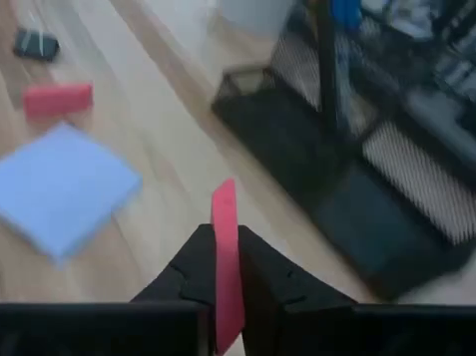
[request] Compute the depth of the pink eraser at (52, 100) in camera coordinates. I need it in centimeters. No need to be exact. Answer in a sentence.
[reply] The pink eraser at (52, 100) appears at a camera distance of 23 centimeters.
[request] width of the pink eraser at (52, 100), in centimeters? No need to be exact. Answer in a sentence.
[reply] A gripper closing on the pink eraser at (52, 100) needs an opening of about 2 centimeters.
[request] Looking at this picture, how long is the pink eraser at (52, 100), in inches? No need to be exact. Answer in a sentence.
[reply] From one end to the other, the pink eraser at (52, 100) is roughly 2 inches.
